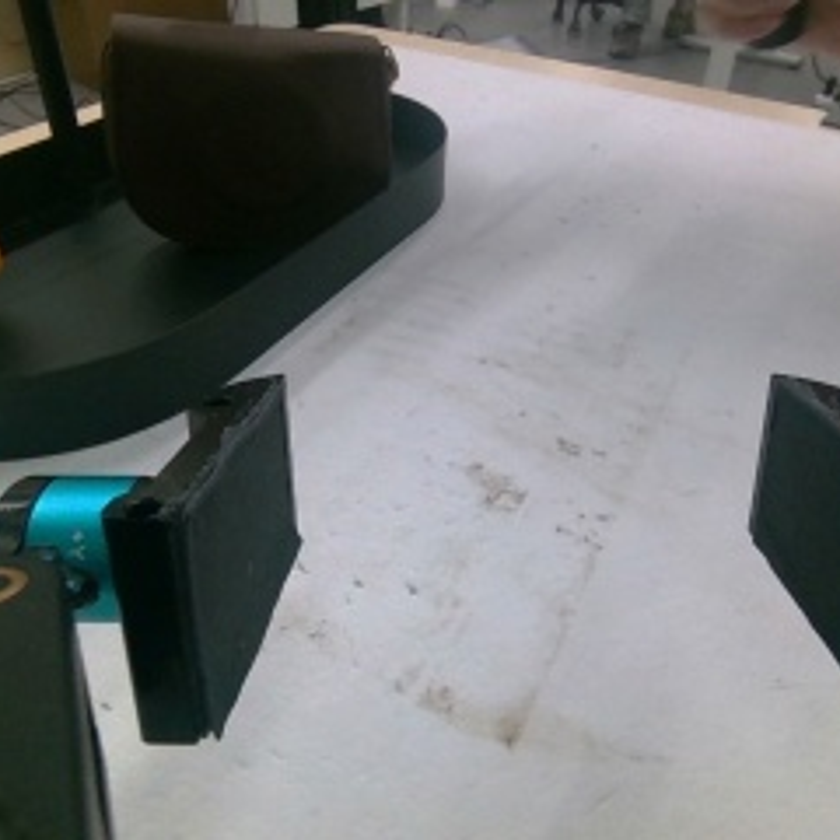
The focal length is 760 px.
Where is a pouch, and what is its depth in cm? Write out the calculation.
Pixel: (243, 106)
Endpoints: (107, 126), (390, 150)
Apparent size = √((390 − 107)² + (150 − 126)²) = 284 px
Real size ≈ 10.9 cm
Distance = focal length × real size ÷ apparent size = 760 × 10.9 ÷ 284 = 29.2 cm
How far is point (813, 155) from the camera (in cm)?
45.6
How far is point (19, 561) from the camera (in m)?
0.07
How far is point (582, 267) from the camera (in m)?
0.33
